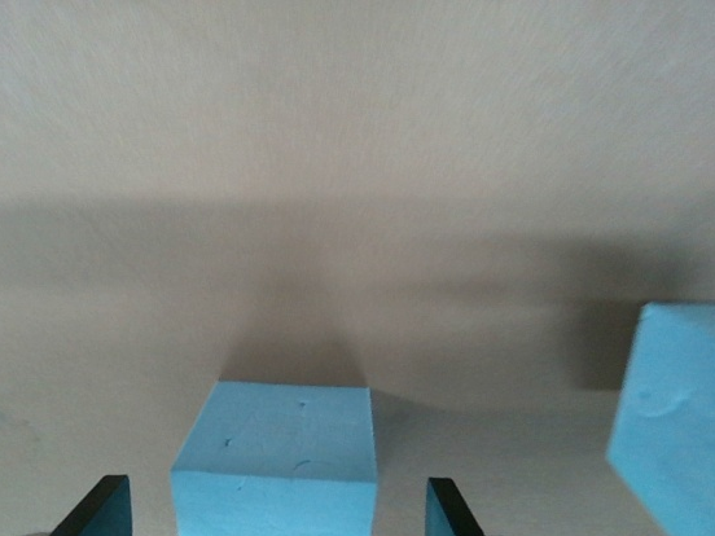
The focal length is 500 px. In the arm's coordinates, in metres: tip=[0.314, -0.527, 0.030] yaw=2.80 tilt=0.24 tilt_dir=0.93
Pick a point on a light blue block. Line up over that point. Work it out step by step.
Light blue block: pixel (275, 510)
Spot straight below the gripper: (278, 506)
Offset right in the picture: about 0.002 m
Offset up in the picture: about 0.011 m
Picture right, in the arm's axes = (cos(yaw), sin(yaw)) = (cos(2.80), sin(2.80)) = (-0.942, 0.335)
Picture up, in the arm's axes = (-sin(yaw), cos(yaw)) = (-0.335, -0.942)
Move = offset right * picture right + offset up * picture up = 0.002 * (-0.942, 0.335) + 0.011 * (-0.335, -0.942) = (-0.006, -0.010) m
New position = tip + move = (0.314, -0.527) + (-0.006, -0.010) = (0.308, -0.537) m
Distance to move = sqrt((-0.006)^2 + (-0.010)^2) = 0.012 m
Lined up before moving (within 0.02 m)? 0.012 < 0.02, so yes
